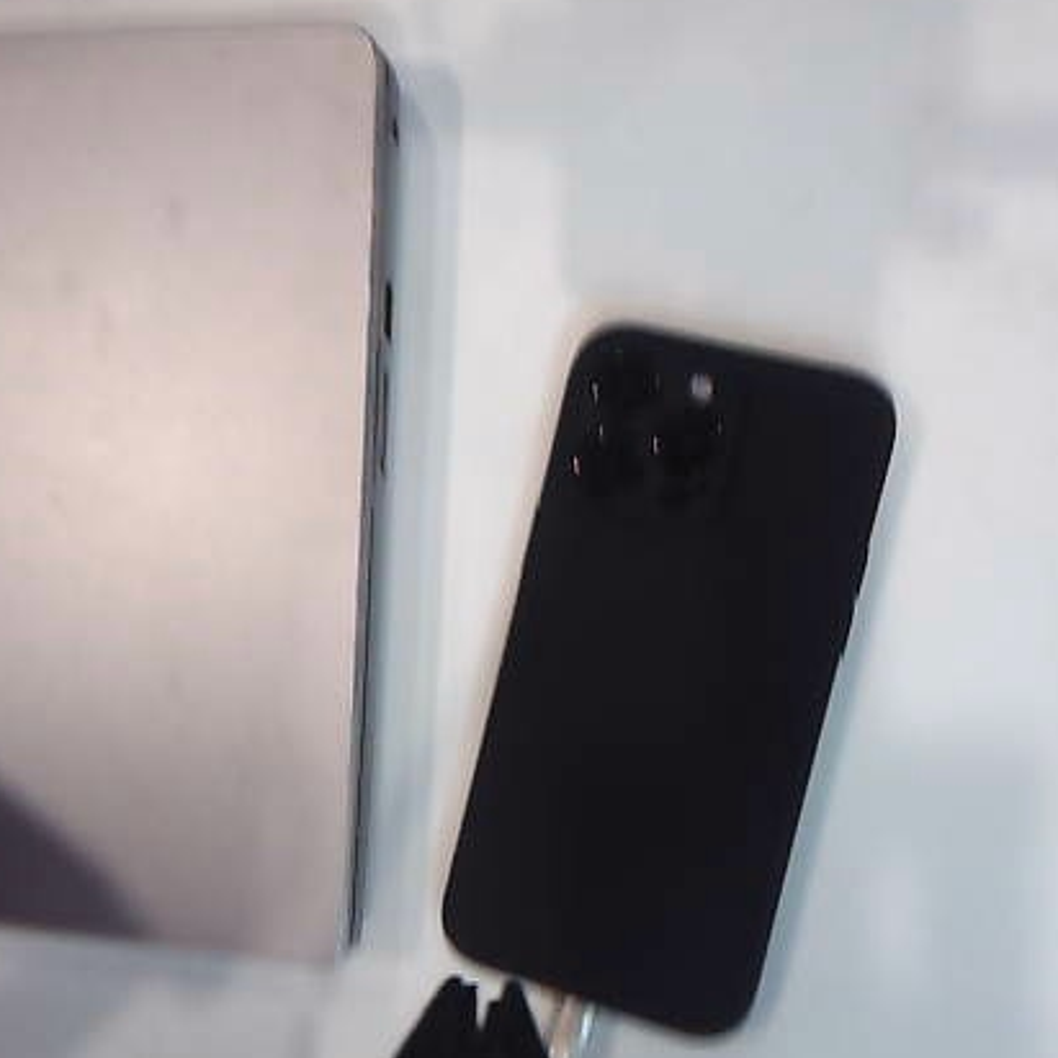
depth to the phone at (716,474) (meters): 0.281
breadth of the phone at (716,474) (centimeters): 7.9
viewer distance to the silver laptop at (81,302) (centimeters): 30.1
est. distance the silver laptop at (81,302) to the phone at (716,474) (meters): 0.168
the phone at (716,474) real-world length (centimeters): 16.2
